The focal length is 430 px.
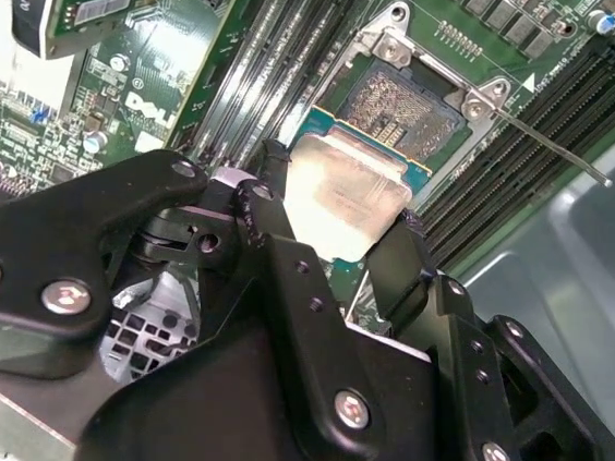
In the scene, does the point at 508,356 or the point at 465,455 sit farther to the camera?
the point at 508,356

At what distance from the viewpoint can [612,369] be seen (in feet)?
0.512

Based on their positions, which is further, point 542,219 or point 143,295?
point 143,295

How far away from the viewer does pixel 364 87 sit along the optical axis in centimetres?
18.8

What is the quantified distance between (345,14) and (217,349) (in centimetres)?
15.2

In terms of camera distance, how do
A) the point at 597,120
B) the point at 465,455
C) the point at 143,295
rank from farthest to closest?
1. the point at 143,295
2. the point at 597,120
3. the point at 465,455

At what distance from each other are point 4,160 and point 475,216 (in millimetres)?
253

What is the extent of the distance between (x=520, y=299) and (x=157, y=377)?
0.193 meters

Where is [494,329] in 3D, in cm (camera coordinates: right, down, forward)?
(4.8, 2.6, 11.1)

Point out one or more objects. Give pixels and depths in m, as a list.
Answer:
- open socket [402, 110]: 0.193 m
- cpu [344, 192]: 0.141 m

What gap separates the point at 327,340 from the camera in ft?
0.234

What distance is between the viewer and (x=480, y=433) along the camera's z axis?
0.070 meters

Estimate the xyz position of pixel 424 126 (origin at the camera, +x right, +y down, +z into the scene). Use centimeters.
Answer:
(5.4, -4.7, 19.7)

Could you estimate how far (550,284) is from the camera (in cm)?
19.8

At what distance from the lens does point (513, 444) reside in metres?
0.072

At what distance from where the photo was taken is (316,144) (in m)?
0.132

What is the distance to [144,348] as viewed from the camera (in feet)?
0.968

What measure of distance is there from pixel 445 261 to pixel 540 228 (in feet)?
0.169
